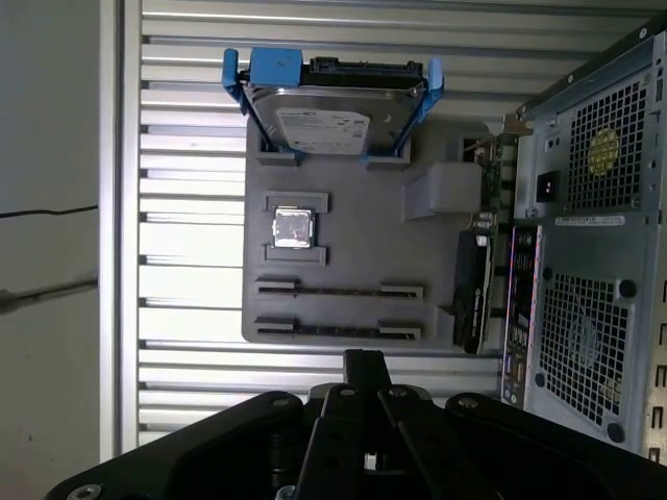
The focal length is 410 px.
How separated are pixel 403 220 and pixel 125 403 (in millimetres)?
308

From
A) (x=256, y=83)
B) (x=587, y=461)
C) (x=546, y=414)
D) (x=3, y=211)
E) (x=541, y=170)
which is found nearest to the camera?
(x=587, y=461)

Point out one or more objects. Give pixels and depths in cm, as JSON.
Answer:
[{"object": "grey holder", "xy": [365, 223], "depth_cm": 36.7}, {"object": "ram", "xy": [339, 293], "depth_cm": 36.4}]

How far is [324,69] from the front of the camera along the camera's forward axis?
0.717 ft

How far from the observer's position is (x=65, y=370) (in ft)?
3.81

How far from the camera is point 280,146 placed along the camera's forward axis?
33.3 cm

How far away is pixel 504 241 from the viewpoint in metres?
0.38

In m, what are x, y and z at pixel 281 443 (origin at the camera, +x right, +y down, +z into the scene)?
(-0.014, 0.049, 0.106)

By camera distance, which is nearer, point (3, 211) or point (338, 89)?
point (338, 89)

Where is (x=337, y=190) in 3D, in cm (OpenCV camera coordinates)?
(0.2, -5.7, 36.5)

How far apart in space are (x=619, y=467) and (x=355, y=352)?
0.09m

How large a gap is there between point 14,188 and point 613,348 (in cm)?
137.8

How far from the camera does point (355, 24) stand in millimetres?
366

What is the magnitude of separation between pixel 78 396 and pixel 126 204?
106.2 cm

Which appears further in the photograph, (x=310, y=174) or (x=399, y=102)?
(x=310, y=174)

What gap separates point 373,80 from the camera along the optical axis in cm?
21.8

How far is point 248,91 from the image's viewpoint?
227mm

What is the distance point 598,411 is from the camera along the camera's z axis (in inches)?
9.74
